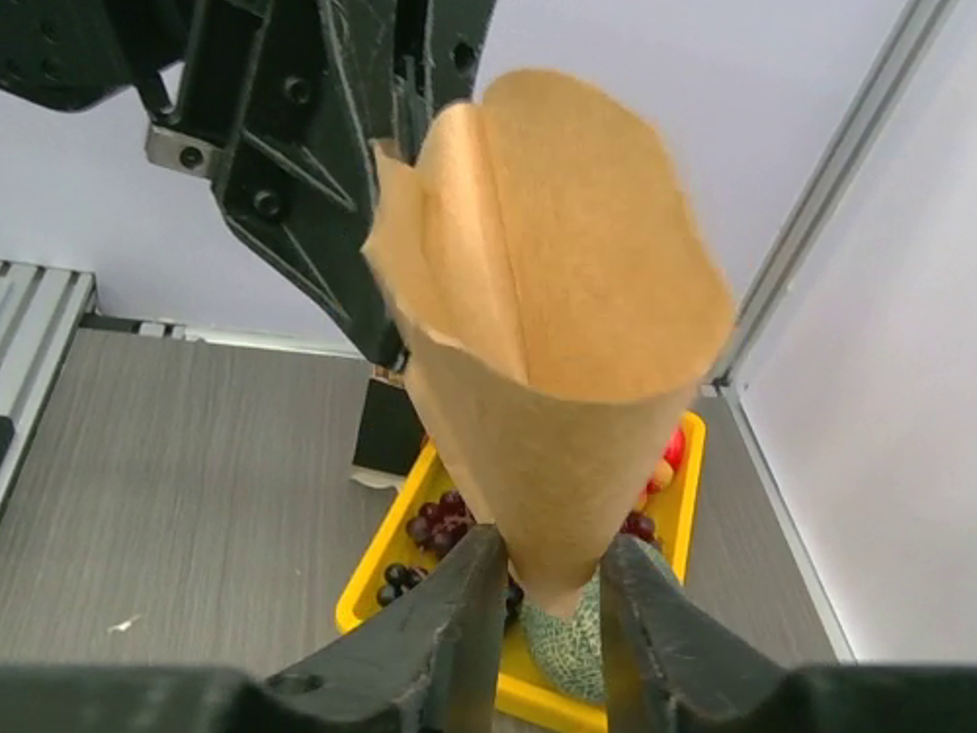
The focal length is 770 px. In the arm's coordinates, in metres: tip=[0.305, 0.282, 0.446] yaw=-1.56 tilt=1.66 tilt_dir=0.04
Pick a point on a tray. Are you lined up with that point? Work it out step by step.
Tray: at (524, 694)
Where the gripper would land, going straight down: (549, 546)
Offset right in the picture: about 0.093 m, ignoring height (the point only appears left of the landing spot because of the viewpoint)
Offset up in the picture: about 0.169 m, ignoring height (the point only appears below the landing spot because of the viewpoint)
Picture right, in the arm's axes = (cos(yaw), sin(yaw)) = (cos(-1.56), sin(-1.56)) = (0.011, -1.000)
Picture up, in the arm's axes = (-sin(yaw), cos(yaw)) = (1.000, 0.011)
Move = offset right * picture right + offset up * picture up = 0.093 * (0.011, -1.000) + 0.169 * (1.000, 0.011) = (0.170, -0.091) m
New position = tip + move = (0.305, 0.282) + (0.170, -0.091) = (0.475, 0.191) m
Length of the move = sqrt(0.170^2 + (-0.091)^2) = 0.193 m
Lined up (within 0.02 m)? 0.193 >= 0.02, so no
